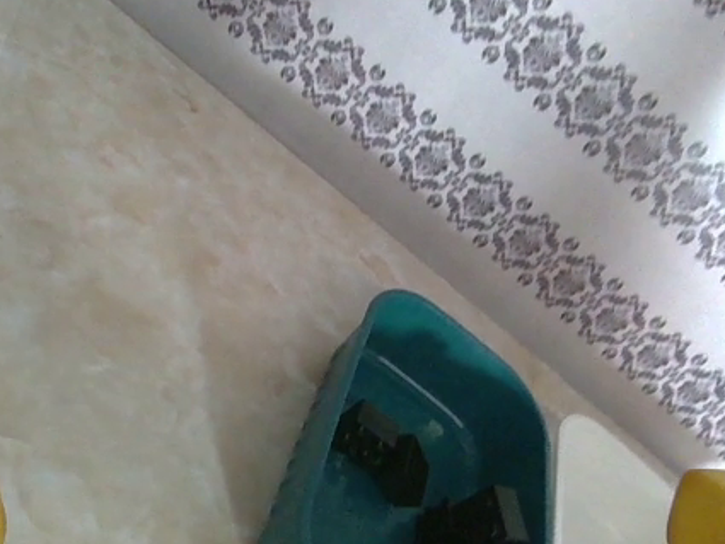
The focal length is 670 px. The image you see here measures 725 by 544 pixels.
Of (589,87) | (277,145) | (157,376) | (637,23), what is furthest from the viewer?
(277,145)

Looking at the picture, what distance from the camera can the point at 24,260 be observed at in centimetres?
36.9

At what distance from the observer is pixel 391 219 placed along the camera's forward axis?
2.124ft

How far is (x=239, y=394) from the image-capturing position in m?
0.413

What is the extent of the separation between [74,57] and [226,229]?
17.7cm

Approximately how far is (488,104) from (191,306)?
30.9 cm

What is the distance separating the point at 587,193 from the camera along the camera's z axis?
0.600 metres

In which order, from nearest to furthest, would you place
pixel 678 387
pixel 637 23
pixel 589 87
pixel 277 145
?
pixel 637 23, pixel 589 87, pixel 277 145, pixel 678 387

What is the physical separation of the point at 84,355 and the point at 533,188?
0.411 meters

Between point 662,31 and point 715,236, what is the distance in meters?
0.189

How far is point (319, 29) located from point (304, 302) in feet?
0.788

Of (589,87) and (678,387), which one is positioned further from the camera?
(678,387)

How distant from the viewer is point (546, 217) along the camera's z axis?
0.621 m

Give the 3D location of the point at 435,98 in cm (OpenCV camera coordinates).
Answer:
(6.3, -15.1, 58.1)

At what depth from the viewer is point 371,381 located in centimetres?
49.1

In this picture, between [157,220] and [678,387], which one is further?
[678,387]

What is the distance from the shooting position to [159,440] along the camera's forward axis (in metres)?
0.360

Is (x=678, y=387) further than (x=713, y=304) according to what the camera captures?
Yes

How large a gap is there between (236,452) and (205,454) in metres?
0.020

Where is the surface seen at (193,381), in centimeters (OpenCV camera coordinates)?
(-10.1, 6.5, 39.6)

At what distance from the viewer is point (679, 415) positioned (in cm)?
71.0

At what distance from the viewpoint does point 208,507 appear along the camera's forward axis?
35.6cm

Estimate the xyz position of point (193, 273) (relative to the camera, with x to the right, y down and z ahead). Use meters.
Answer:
(-0.114, 0.001, 0.446)
